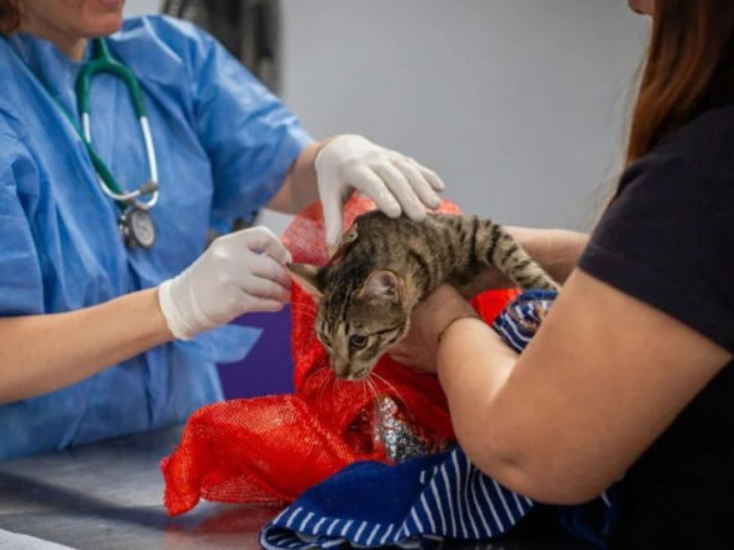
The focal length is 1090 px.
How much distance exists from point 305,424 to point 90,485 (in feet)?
1.09

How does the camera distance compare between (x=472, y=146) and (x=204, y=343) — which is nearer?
(x=204, y=343)

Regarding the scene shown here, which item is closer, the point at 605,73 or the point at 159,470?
the point at 159,470

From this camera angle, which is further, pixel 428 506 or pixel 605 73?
pixel 605 73

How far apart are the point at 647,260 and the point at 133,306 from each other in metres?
0.80

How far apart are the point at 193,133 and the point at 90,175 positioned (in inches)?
11.1

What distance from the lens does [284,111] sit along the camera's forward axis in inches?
74.9

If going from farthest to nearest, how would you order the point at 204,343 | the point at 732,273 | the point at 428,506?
1. the point at 204,343
2. the point at 428,506
3. the point at 732,273

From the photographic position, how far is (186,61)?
185 cm

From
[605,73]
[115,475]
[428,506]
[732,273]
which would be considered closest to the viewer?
[732,273]

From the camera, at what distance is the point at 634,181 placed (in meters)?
0.83

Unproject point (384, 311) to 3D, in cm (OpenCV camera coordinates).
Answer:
(2, 4, 124)

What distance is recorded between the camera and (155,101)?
1796 mm

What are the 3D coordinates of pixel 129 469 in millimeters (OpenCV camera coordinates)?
(-314, 257, 1432)

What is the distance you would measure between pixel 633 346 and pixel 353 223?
2.17 ft

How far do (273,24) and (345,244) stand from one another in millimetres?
1332

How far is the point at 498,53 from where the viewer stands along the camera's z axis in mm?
2919

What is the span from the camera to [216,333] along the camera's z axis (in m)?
1.80

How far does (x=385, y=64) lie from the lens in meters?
2.82

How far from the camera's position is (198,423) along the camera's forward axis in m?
1.20

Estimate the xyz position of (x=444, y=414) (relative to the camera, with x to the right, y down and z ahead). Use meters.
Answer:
(0.09, 0.15, 1.21)

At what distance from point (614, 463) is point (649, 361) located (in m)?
0.10

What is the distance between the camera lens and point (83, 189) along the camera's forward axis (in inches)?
62.2
